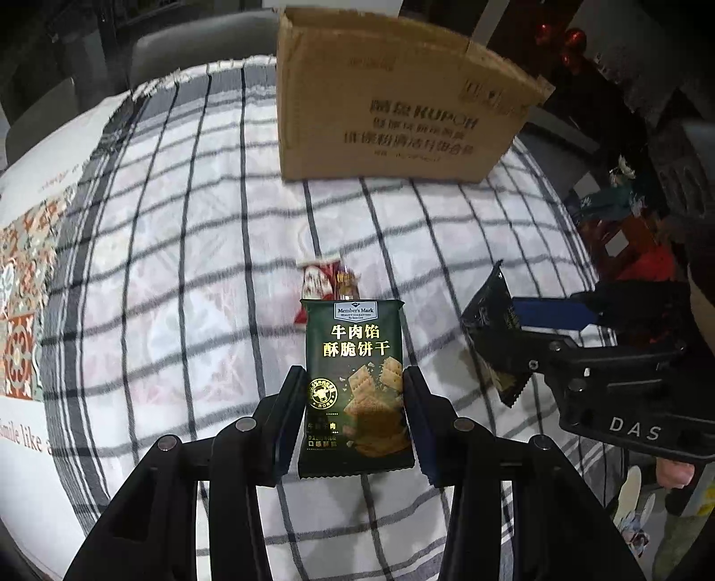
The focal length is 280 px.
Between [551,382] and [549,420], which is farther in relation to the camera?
[549,420]

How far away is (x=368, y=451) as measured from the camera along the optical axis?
0.108 m

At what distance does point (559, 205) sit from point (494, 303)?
35.2cm

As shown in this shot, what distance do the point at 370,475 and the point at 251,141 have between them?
1.129 feet

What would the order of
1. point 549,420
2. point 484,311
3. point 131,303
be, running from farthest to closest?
point 549,420 > point 131,303 > point 484,311

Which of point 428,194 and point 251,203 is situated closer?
point 251,203

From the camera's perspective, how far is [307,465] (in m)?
0.108

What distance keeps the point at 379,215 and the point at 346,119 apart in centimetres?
9.5

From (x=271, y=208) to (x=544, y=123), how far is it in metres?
2.862

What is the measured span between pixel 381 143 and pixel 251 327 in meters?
0.189

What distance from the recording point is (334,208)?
24.1cm

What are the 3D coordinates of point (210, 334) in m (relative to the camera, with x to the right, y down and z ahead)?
(-0.107, 0.023, 0.184)

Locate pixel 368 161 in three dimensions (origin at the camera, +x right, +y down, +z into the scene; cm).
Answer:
(1.3, -13.4, 23.3)

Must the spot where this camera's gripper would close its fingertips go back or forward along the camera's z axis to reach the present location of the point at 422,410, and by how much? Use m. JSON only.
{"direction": "back", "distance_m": 0.041}

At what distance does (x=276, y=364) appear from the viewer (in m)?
0.186

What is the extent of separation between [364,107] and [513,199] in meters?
0.241

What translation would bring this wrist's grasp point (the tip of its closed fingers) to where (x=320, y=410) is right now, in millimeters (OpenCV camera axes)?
(-15, 12, -16)

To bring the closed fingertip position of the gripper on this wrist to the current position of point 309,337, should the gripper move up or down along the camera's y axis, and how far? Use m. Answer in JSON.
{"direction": "up", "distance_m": 0.019}

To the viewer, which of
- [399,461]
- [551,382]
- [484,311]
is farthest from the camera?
[484,311]

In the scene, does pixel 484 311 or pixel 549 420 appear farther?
pixel 549 420

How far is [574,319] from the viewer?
0.384 ft

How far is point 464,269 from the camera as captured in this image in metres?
0.244

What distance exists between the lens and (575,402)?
6.2cm

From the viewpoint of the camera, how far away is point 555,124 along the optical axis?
167.9 centimetres

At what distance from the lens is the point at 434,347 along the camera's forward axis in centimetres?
21.3

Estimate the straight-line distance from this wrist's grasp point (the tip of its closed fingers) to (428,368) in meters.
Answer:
0.096

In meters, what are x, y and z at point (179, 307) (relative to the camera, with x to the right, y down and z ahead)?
(-0.138, 0.003, 0.185)
